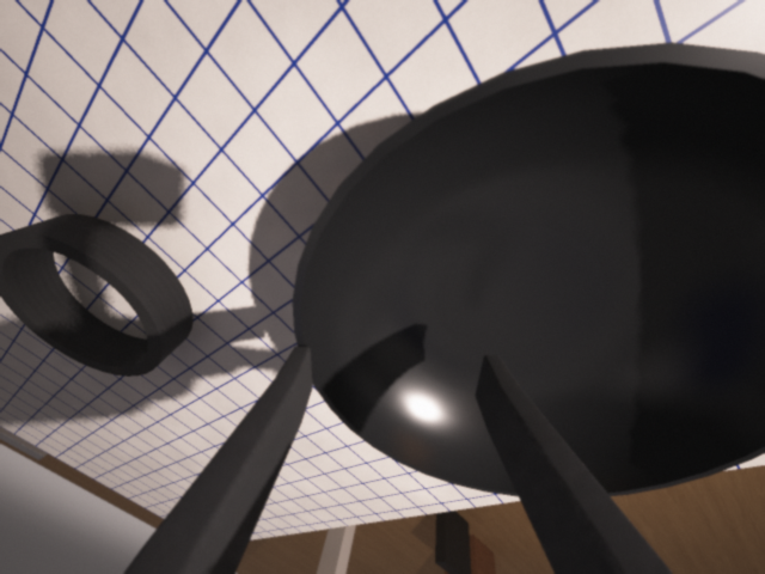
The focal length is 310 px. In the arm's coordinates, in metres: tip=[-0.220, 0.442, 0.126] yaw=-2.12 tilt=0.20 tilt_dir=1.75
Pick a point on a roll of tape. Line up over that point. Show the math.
Roll of tape: at (68, 318)
Where the gripper would land: (404, 319)
Gap right in the picture ≈ -0.201 m
Gap up in the picture ≈ -0.032 m
Picture right, in the arm's axes = (cos(yaw), sin(yaw)) = (cos(-2.12), sin(-2.12)) = (-0.522, -0.853)
Picture up, in the arm's axes = (-sin(yaw), cos(yaw)) = (0.853, -0.522)
Move = gap right × picture right + gap up × picture up = -0.201 × (-0.522, -0.853) + (-0.032) × (0.853, -0.522) = (0.078, 0.188) m
New position = tip + move = (-0.220, 0.442) + (0.078, 0.188) = (-0.142, 0.630) m
Length of the move = √(0.078² + 0.188²) = 0.204 m
Lined up before the move (within 0.02 m)? 0.204 ≥ 0.02, so no
